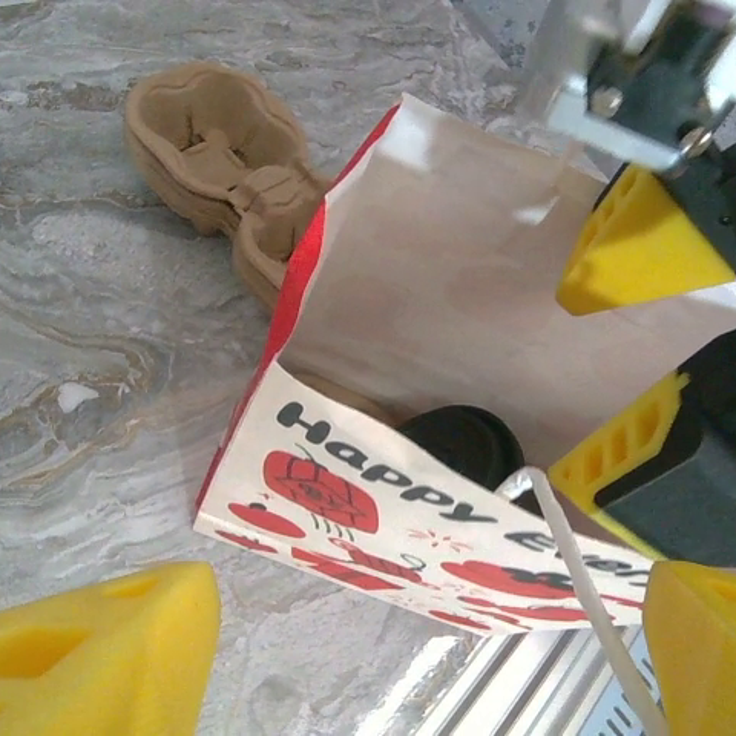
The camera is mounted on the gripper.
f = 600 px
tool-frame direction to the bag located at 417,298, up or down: down
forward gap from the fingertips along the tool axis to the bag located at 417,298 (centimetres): 21.8
